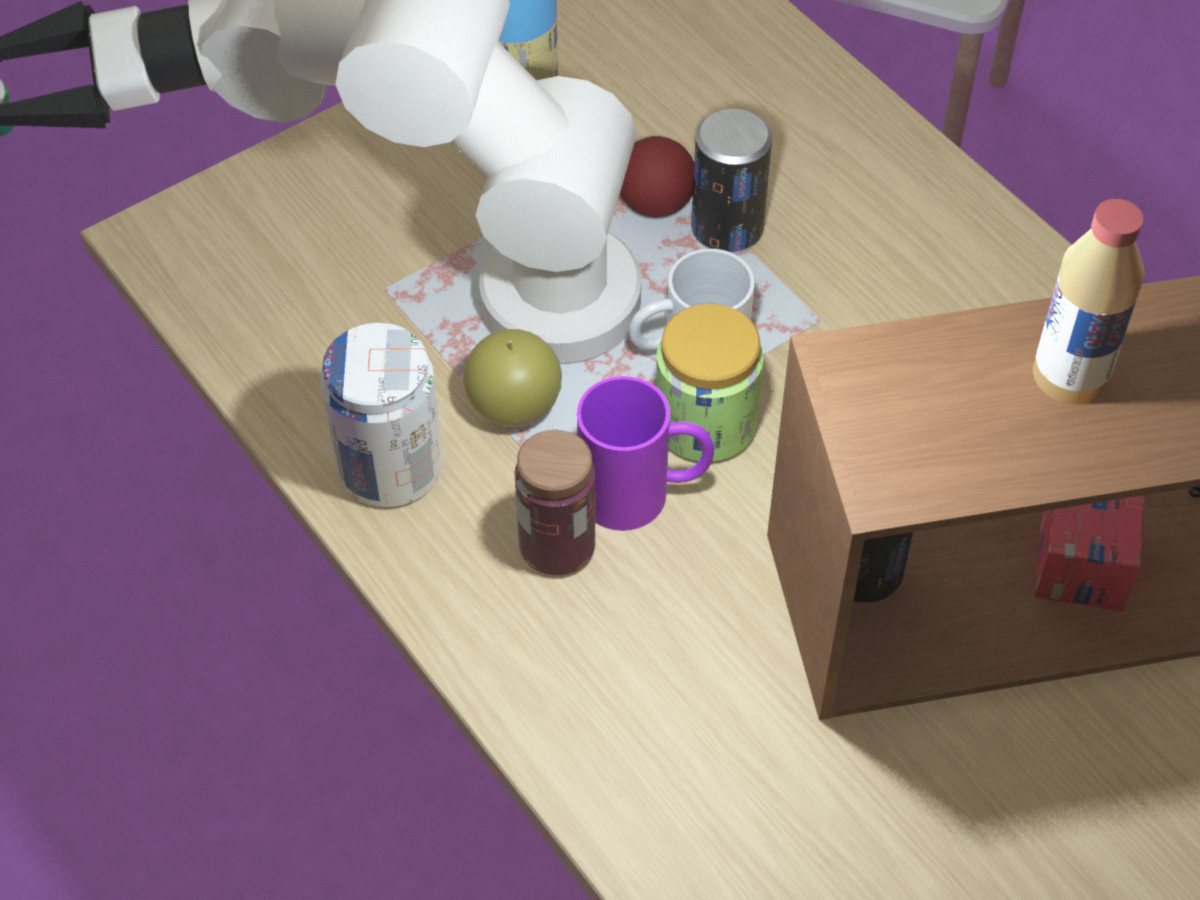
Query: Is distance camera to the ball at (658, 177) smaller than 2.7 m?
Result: Yes.
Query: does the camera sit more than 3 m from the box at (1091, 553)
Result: No.
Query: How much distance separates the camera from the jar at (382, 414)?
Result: About 1.55 m.
